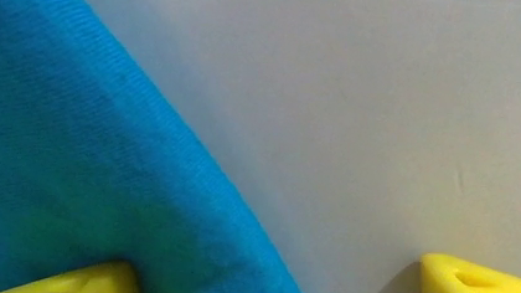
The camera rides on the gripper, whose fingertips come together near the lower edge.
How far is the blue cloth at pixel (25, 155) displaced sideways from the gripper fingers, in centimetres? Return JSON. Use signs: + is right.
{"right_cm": -4.0}
